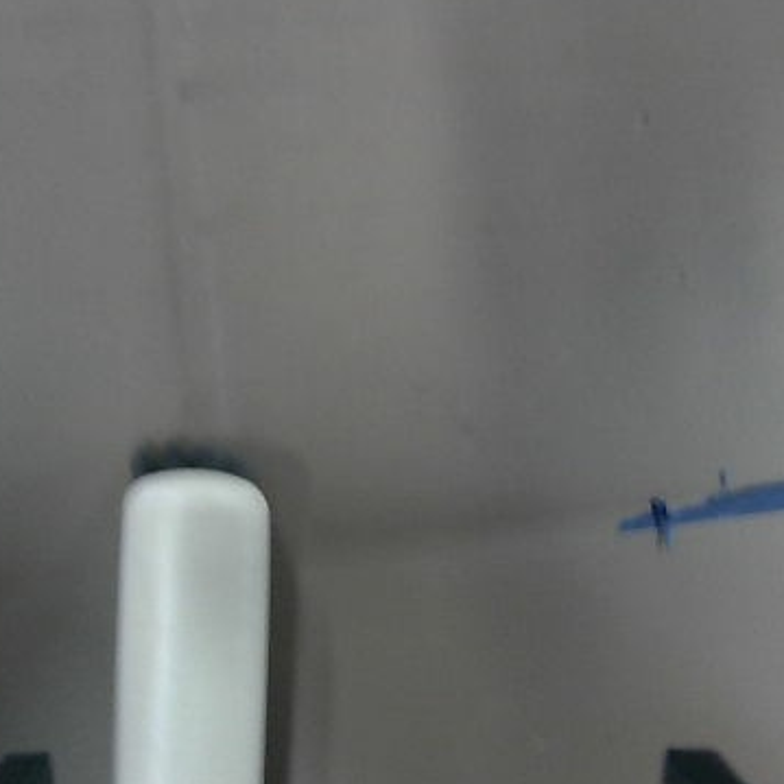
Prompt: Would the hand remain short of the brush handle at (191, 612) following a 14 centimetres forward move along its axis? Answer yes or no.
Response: No

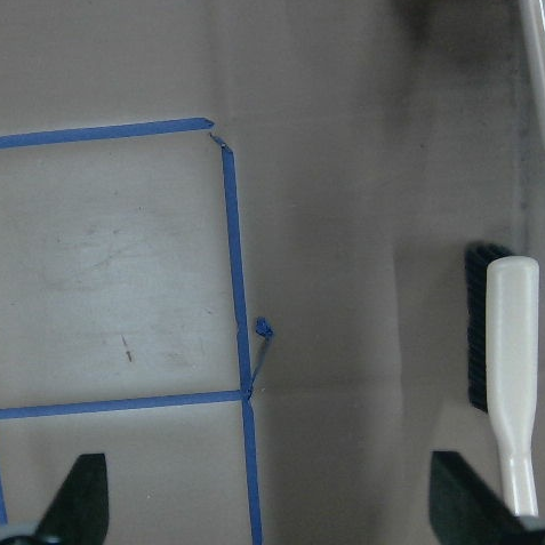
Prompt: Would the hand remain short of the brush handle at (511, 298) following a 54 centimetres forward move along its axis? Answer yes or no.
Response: No

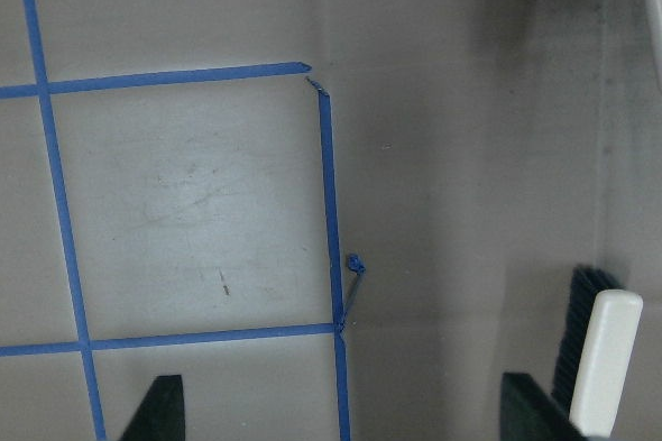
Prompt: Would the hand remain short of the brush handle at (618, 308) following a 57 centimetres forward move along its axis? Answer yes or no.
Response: No

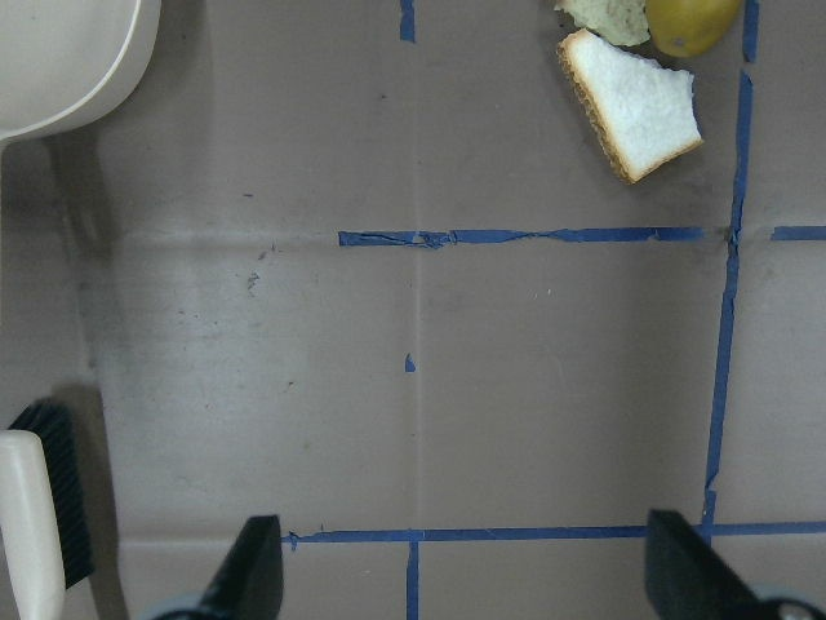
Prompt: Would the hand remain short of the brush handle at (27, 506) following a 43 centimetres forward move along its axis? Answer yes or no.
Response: No

